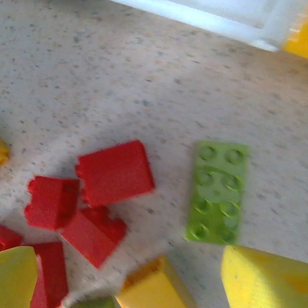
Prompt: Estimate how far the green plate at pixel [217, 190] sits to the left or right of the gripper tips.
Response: 5.5 cm right, roughly.

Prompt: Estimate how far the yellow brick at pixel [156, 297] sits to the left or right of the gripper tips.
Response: 1.7 cm right, roughly.

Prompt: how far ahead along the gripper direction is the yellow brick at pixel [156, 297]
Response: Still 2.8 cm.

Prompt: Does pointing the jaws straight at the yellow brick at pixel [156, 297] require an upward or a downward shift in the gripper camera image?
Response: Go down.

